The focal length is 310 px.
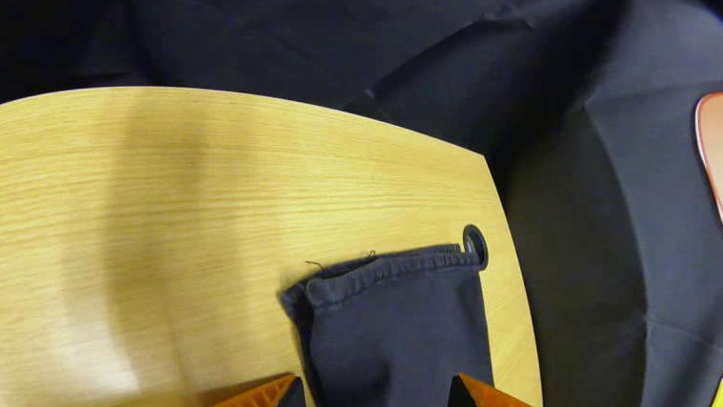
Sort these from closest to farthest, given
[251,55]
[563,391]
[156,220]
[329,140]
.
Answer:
[156,220] < [329,140] < [563,391] < [251,55]

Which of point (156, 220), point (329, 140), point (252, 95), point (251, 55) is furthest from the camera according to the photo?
point (251, 55)

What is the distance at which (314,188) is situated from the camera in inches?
8.52

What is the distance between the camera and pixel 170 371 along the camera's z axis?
102 mm

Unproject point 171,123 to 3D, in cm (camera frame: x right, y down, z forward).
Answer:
(-12.0, -6.4, 16.2)

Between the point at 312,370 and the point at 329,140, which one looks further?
the point at 329,140

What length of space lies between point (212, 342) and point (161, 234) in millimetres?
68

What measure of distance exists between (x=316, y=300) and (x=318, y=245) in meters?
0.05

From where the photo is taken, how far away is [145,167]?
14.1 centimetres

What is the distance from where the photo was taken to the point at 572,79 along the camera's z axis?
1.137 feet

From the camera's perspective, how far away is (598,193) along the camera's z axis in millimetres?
318

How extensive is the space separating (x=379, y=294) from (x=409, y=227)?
91 mm

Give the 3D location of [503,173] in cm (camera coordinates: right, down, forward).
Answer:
(22.0, -6.1, 44.3)

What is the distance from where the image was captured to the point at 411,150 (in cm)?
33.5

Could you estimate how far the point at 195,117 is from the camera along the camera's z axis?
0.18 metres

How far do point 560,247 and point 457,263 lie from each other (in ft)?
0.68

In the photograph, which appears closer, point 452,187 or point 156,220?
point 156,220

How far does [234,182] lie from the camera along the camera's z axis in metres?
0.18

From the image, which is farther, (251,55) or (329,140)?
(251,55)

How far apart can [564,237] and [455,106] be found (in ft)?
1.04

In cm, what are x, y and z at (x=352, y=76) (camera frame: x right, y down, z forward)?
(-2.1, -27.3, 53.0)

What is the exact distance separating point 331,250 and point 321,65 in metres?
0.46

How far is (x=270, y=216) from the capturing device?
182mm
